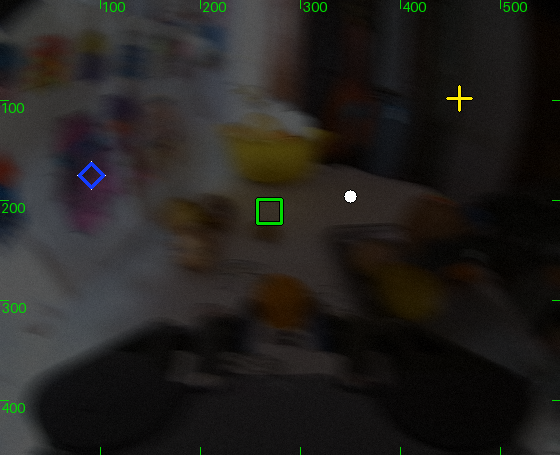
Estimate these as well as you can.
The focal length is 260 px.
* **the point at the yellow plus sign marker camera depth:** 114.3 cm
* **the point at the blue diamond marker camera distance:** 19.1 cm
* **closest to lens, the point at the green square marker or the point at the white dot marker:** the point at the green square marker
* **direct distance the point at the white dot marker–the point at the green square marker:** 16.5 cm
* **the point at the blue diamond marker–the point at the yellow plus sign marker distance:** 179.5 cm
